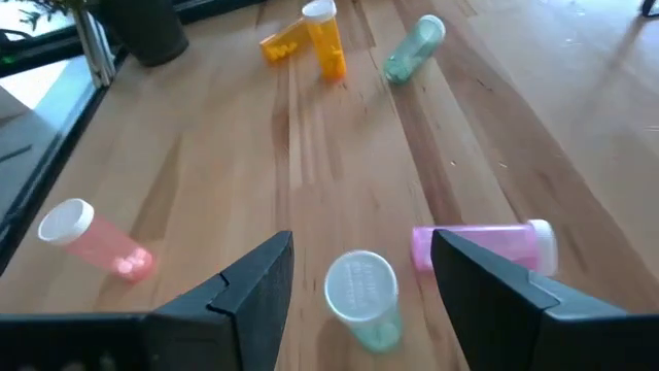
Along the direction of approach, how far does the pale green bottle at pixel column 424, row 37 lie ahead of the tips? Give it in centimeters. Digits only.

21.3

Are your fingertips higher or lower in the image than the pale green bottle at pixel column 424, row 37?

lower

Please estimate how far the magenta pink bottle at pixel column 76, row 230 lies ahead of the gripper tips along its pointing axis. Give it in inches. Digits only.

2.3

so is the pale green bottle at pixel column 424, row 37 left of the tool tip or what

no

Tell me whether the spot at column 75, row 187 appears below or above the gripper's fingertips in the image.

above

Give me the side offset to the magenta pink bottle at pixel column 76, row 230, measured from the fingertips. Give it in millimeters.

left: 148

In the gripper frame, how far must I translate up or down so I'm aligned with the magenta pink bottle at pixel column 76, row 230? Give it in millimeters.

down: 27

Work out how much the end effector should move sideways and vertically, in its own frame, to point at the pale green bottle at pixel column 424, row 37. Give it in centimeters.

right: 6.4; up: 7.5

